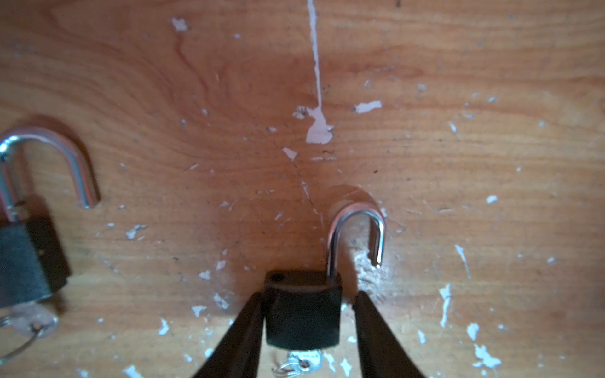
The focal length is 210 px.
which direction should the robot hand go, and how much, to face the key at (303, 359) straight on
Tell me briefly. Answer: 0.1 centimeters left and 3.4 centimeters down.
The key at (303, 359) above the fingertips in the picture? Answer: No.
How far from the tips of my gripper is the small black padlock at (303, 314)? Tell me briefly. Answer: roughly 0.9 centimeters
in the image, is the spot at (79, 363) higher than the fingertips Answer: No.
